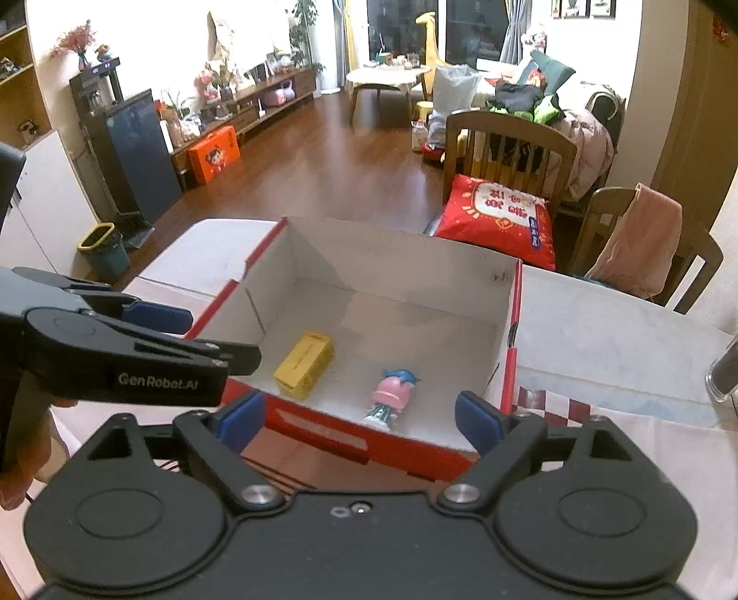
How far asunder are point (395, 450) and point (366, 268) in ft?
0.752

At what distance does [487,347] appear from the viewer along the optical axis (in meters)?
0.382

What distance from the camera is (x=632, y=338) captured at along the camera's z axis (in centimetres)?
37.7

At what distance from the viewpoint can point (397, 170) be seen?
2271mm

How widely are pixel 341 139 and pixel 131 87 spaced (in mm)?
1846

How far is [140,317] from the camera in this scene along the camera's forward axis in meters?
0.187

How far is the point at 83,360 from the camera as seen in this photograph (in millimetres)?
84

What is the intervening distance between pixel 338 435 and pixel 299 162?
2.555m

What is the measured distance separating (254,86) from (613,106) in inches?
123.94

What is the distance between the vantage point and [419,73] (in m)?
2.829

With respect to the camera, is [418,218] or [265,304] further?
[418,218]

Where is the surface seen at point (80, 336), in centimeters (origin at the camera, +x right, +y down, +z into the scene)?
(-9.9, 0.7, 9.1)

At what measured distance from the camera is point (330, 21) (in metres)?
3.183

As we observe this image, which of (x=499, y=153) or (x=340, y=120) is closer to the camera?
(x=499, y=153)

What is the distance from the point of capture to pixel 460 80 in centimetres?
176.7

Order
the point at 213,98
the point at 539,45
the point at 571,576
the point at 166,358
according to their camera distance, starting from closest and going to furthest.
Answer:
the point at 571,576
the point at 166,358
the point at 213,98
the point at 539,45

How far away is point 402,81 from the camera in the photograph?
8.452 ft

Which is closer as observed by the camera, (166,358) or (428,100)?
(166,358)

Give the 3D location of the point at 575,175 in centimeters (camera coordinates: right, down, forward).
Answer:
(107.3, -71.1, 137.9)

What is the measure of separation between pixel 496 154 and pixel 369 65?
263.3 centimetres

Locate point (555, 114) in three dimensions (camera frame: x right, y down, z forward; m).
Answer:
(0.918, -0.964, 1.238)

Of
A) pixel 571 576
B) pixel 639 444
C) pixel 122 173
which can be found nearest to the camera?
pixel 571 576

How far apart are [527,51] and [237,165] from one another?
3.660 m
